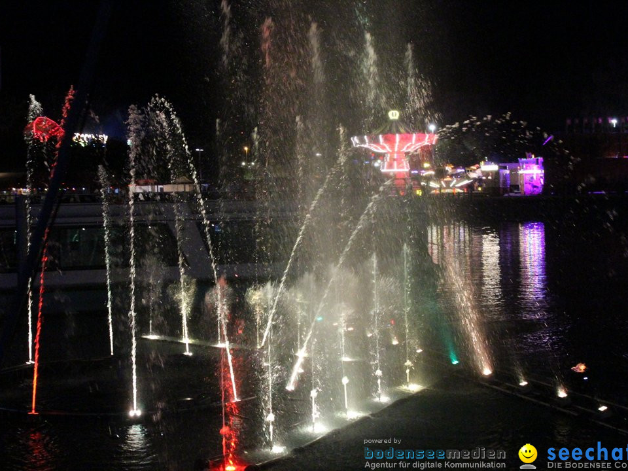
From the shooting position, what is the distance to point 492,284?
16340mm

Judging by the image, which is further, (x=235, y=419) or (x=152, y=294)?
(x=152, y=294)

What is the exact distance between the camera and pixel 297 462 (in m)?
5.81

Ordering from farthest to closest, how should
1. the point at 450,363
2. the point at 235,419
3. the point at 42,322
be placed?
the point at 42,322 > the point at 450,363 > the point at 235,419

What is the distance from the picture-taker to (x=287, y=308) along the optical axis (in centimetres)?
1411

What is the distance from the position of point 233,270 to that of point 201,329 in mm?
2957

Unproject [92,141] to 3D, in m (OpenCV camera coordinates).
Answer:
(-9.79, -4.15, 31.41)

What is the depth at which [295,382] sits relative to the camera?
27.4ft

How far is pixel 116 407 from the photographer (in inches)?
298

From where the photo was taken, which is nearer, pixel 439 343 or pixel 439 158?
pixel 439 343

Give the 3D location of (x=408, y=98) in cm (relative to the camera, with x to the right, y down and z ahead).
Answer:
(540, -783, 4051)

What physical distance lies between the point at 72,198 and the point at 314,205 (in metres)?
6.95

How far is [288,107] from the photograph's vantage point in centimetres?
3319

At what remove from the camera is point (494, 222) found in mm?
41046

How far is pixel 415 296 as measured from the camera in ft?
49.2

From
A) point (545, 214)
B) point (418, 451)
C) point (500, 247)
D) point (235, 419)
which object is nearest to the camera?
point (418, 451)

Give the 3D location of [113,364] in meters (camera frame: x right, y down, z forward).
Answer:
(-2.74, 1.77, 9.72)

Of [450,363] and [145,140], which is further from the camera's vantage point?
[145,140]

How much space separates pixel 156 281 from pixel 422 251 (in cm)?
794

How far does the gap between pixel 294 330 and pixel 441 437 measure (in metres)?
5.70

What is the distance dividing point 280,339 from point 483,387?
13.2 feet

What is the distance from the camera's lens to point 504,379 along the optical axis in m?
7.96

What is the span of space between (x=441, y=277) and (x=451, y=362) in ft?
28.7
